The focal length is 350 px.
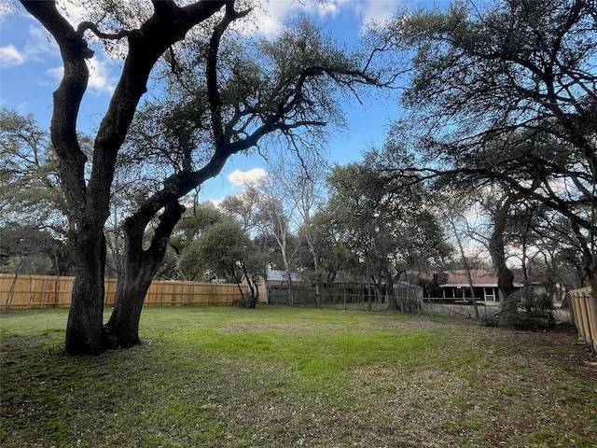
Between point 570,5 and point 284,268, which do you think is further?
point 284,268

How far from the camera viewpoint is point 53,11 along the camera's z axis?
533 centimetres

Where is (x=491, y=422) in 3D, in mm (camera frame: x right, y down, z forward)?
(1931, 1987, 3541)

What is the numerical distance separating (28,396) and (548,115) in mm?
8151

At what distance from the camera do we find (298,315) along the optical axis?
55.5 ft

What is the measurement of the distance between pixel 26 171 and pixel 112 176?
15.1 metres

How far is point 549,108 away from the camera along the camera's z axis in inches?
218

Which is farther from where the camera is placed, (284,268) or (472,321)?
(284,268)

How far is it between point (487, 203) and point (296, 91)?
6051mm

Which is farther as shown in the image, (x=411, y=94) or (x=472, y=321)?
(x=472, y=321)

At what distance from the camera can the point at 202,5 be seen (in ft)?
16.7

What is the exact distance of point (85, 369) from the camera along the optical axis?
5.05 meters

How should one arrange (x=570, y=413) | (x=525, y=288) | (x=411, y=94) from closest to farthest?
(x=570, y=413), (x=411, y=94), (x=525, y=288)

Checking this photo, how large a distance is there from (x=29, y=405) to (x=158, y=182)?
14.5ft

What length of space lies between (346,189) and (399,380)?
46.3ft

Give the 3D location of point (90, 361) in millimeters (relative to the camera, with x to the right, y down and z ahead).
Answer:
(-3189, 2105, 5402)

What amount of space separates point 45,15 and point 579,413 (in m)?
8.65

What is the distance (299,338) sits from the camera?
8.70 metres

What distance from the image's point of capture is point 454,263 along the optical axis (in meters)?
24.8

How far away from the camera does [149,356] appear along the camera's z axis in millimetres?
6062

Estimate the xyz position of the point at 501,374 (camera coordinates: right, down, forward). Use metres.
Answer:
(3.08, 2.29, 5.36)

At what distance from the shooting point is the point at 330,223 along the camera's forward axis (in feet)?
76.9

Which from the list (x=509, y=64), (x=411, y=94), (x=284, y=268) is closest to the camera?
(x=509, y=64)
